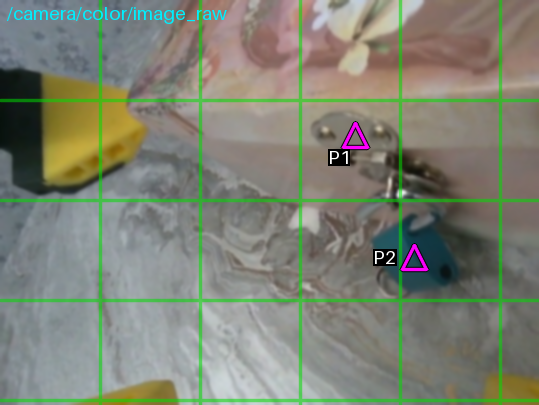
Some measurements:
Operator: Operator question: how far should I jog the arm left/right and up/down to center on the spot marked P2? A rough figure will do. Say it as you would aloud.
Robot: right: three centimetres, up: two centimetres
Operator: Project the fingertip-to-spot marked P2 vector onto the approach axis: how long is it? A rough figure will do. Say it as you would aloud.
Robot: four centimetres
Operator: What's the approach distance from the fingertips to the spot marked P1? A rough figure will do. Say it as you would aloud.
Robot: two centimetres
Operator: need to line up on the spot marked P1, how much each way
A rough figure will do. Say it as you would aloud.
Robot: right: one centimetre, up: six centimetres
